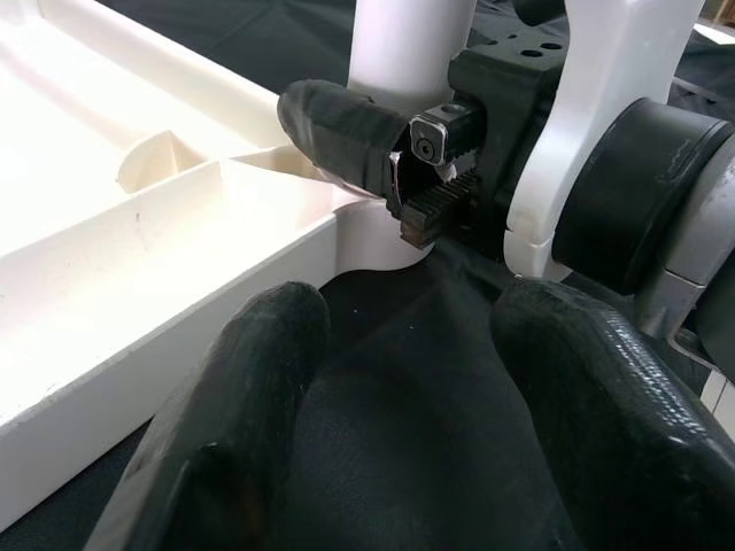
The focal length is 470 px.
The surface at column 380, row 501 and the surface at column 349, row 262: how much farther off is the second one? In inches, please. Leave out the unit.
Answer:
1.8
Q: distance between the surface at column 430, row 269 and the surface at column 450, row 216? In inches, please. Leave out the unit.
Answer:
3.3
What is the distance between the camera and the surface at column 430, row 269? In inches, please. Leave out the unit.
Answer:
8.1
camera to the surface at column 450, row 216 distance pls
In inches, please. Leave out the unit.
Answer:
4.8
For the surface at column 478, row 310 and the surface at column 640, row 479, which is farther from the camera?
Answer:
surface at column 478, row 310
